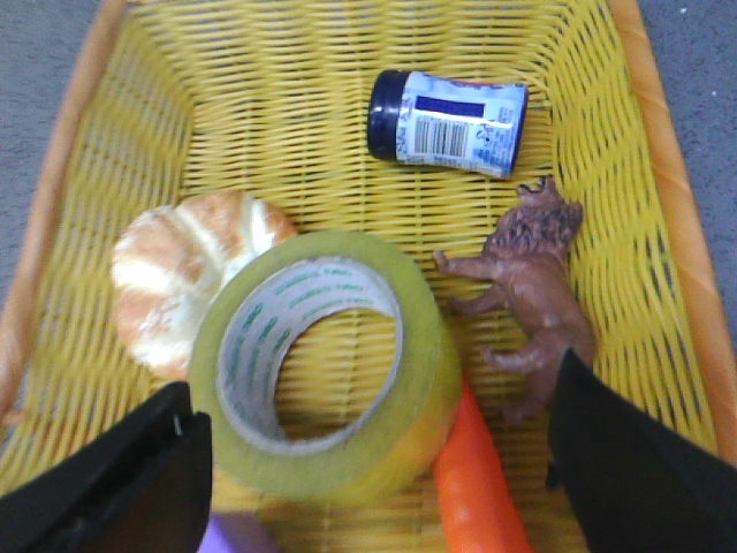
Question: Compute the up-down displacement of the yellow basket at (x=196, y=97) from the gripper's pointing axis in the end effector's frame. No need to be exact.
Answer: Up by 4 centimetres

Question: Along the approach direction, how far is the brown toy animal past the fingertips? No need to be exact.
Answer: 15 centimetres

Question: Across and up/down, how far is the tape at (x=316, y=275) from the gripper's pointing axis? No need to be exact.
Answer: Left by 3 centimetres, down by 3 centimetres

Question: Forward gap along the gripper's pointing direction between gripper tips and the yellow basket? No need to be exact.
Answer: 27 centimetres

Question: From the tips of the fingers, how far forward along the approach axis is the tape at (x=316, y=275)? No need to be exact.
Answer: 14 centimetres

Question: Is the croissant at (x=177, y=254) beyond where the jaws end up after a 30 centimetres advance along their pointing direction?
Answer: No

